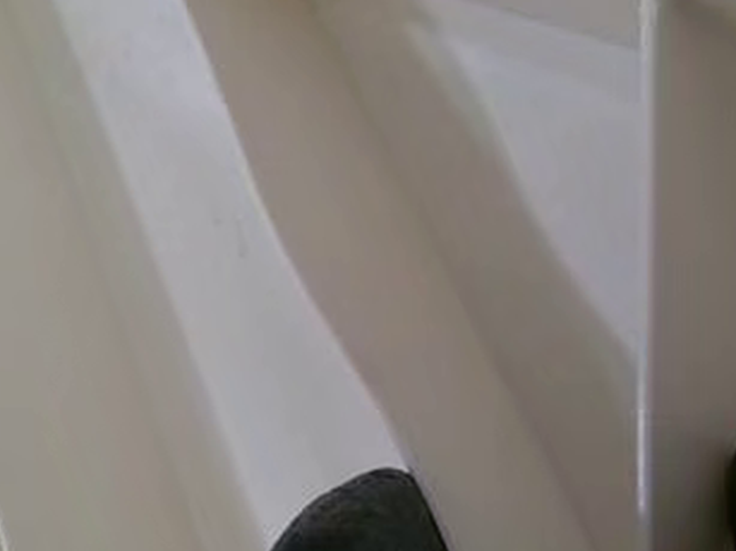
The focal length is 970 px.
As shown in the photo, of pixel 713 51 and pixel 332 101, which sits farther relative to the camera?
pixel 332 101

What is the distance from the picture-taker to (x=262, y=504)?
6.82 inches

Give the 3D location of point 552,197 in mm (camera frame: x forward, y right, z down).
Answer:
(131, 25, -11)

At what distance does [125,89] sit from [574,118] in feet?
0.36

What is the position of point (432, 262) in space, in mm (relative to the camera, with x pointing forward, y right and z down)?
(142, 10, -2)

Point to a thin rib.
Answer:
[646,276]

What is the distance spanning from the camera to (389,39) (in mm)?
151

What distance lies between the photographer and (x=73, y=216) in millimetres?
214

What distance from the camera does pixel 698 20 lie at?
0.09m

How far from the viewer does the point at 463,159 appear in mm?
142

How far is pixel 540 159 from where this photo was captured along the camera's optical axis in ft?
0.44

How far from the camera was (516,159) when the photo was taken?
13.6cm

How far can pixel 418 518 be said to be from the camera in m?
0.09

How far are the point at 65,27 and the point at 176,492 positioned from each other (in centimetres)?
10.1

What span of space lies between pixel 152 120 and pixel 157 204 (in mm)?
17
